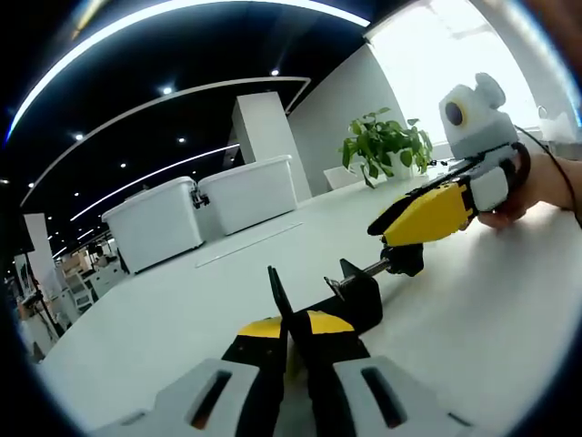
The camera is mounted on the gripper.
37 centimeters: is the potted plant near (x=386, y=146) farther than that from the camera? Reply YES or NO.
YES

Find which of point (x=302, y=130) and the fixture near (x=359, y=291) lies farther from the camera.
point (x=302, y=130)

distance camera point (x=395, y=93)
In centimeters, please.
184.8 centimeters

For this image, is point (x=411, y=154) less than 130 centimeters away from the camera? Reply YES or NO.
YES

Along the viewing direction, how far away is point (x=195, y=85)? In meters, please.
2.095 meters

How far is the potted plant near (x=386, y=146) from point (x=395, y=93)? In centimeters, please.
205.6 centimeters

